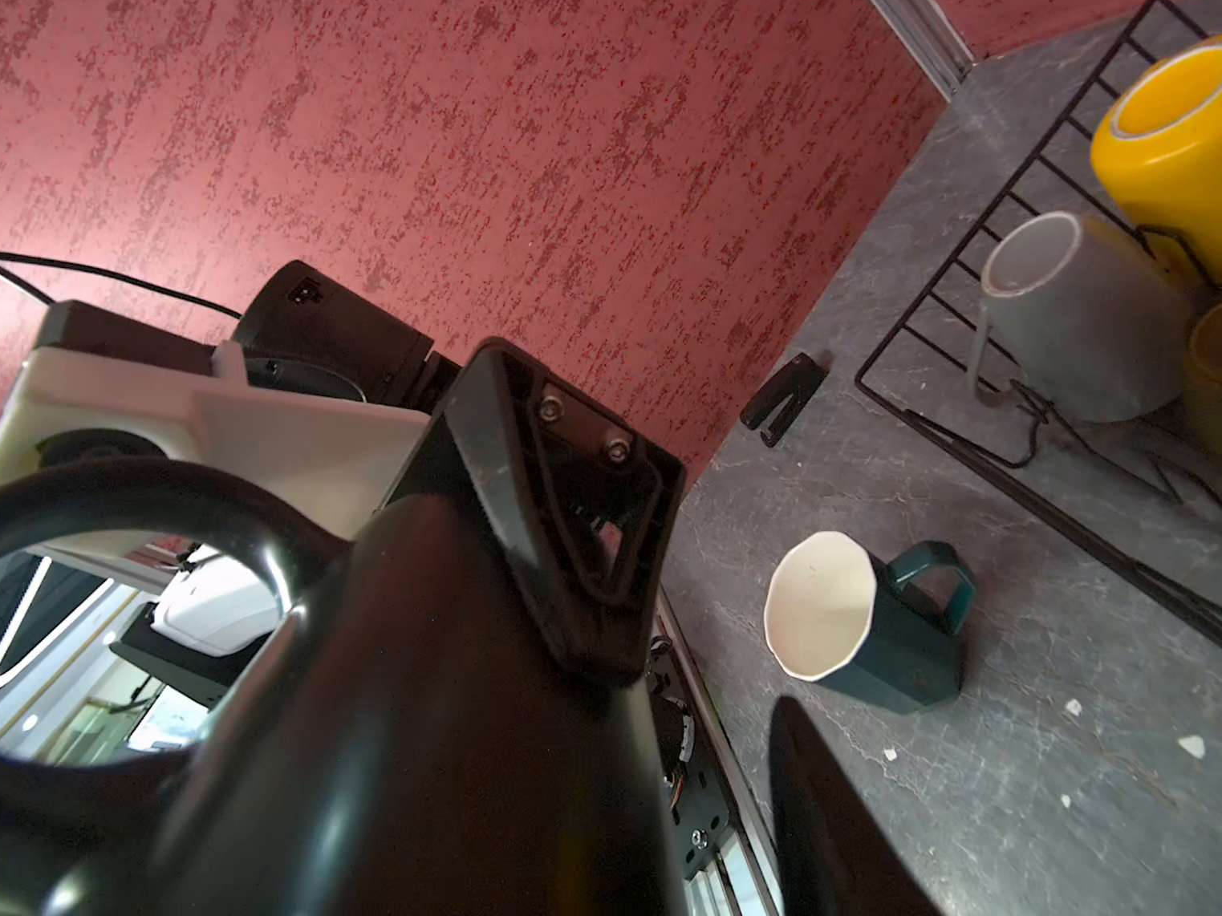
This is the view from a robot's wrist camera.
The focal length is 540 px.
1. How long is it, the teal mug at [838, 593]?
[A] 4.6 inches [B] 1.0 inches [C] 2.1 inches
A
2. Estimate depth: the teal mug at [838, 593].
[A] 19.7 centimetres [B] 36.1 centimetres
B
